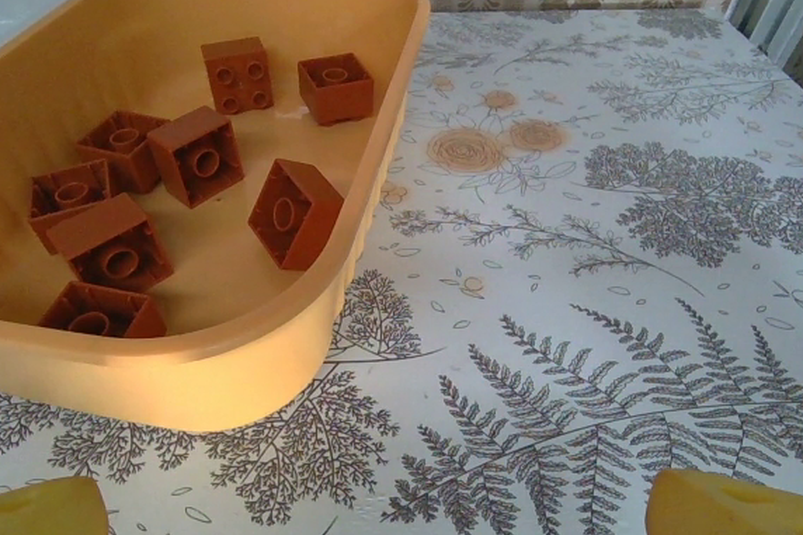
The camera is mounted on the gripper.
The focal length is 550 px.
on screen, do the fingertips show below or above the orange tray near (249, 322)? below
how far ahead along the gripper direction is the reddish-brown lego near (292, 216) 132 millimeters
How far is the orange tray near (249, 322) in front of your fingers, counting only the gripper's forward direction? 44 millimeters
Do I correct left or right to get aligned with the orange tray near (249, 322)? left
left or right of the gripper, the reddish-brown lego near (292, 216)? left
